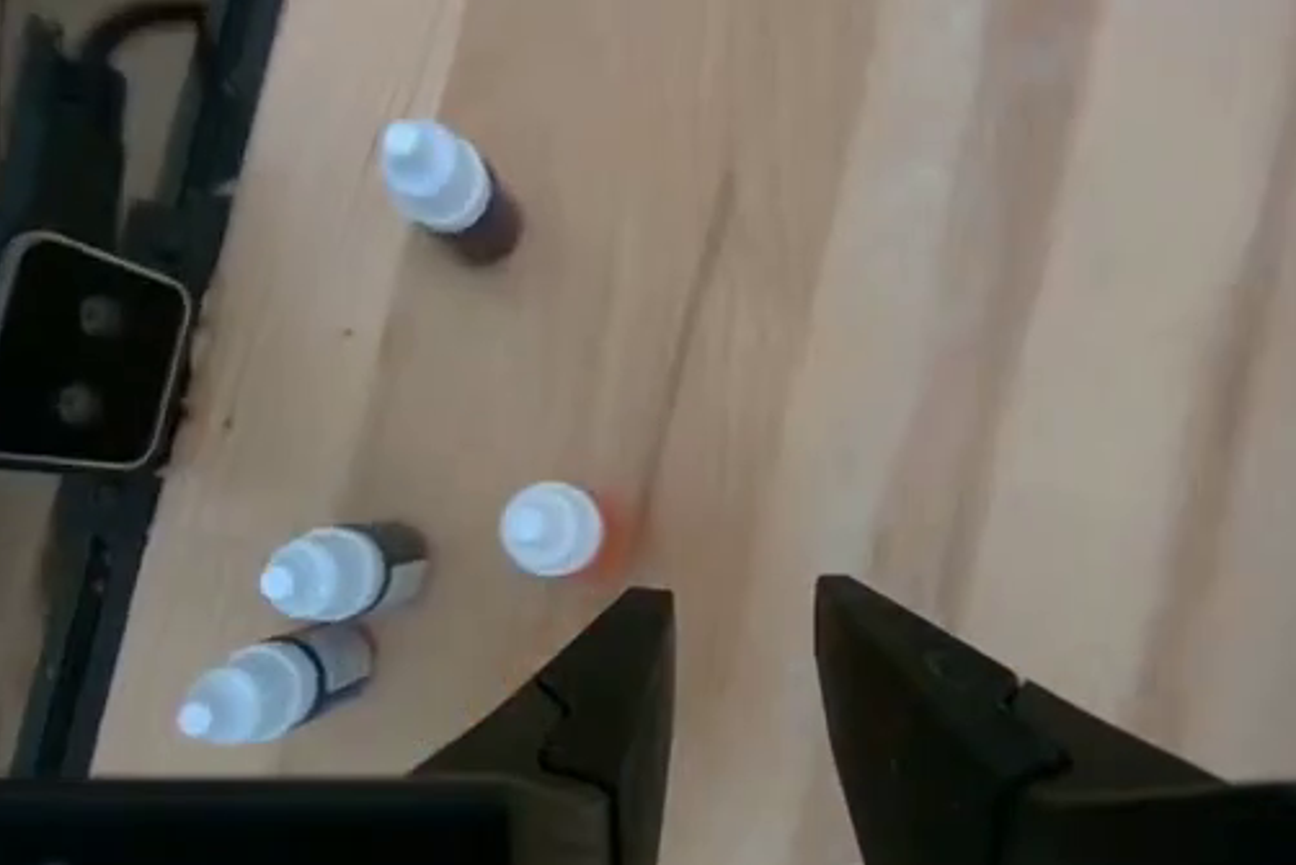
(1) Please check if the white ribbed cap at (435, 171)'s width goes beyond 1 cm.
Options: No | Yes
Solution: Yes
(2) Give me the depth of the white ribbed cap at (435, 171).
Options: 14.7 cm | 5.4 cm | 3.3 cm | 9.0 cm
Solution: 14.7 cm
